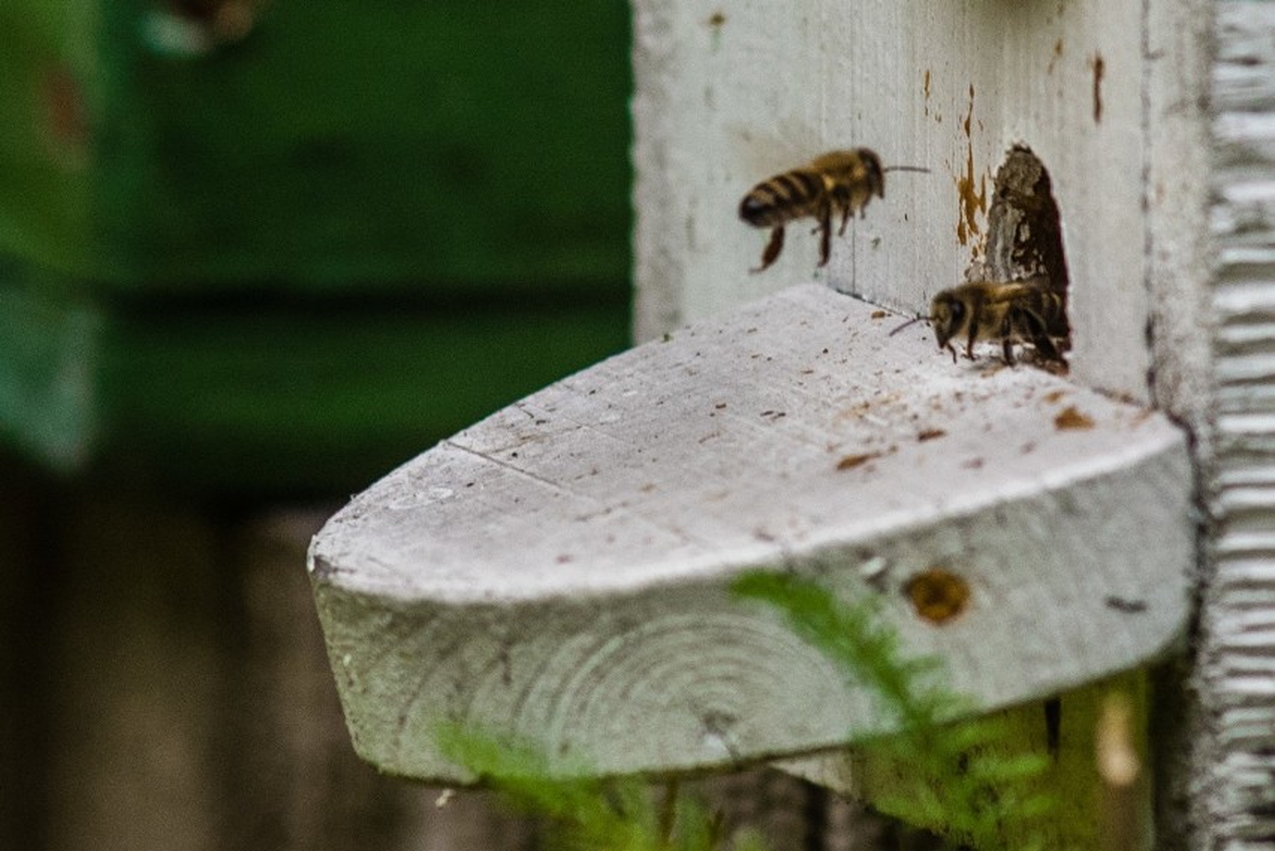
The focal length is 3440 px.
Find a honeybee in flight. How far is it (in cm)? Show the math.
Pixel: (816, 196)
Endpoints: (751, 225), (928, 169)
Size in pixels = √((928 - 751)² + (225 - 169)²) = 186 px
Real size ≈ 1.6 cm
Depth = focal length × real size / size in pixels = 3440 × 1.6 / 186 = 29.6 cm
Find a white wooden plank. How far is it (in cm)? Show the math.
Pixel: (729, 488)
Endpoints: (322, 607), (1184, 476)
Size in pixels = √((1184 - 322)² + (607 - 476)²) = 872 px
Real size ≈ 6.0 cm
Depth = focal length × real size / size in pixels = 3440 × 6.0 / 872 = 23.7 cm
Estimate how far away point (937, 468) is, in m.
0.237
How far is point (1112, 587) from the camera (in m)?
0.231
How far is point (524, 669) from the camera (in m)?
0.238
